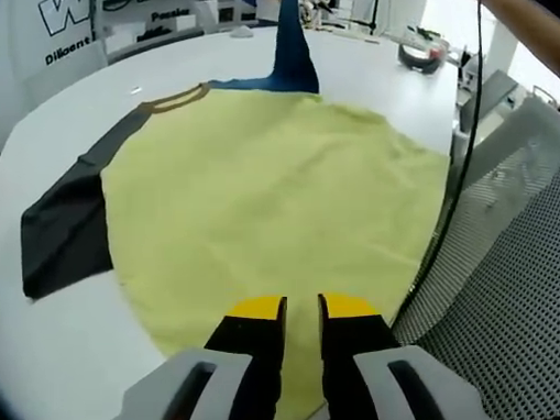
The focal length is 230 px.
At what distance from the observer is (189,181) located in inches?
8.27

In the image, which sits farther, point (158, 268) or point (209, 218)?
point (209, 218)

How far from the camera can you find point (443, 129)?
0.32m

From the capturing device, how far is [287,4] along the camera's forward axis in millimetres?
250

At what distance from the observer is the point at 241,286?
0.491 feet

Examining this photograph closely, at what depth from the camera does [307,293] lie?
0.487 feet

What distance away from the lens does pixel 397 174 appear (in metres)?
0.23

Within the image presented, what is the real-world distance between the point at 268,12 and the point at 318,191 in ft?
5.36

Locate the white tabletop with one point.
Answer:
(65, 333)

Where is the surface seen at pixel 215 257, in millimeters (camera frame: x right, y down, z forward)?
(-47, 35, 162)

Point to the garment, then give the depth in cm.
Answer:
[264, 201], 19.9 cm

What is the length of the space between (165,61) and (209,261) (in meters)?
0.71

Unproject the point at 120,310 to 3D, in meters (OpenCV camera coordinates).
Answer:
(-0.116, 0.074, 0.128)

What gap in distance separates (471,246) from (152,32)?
250.8cm

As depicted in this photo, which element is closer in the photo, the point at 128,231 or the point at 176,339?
the point at 176,339

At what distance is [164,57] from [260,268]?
797 millimetres

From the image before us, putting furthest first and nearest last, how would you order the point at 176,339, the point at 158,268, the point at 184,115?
the point at 184,115
the point at 158,268
the point at 176,339

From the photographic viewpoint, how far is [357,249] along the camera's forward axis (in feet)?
0.56

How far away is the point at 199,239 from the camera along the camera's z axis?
0.17 m
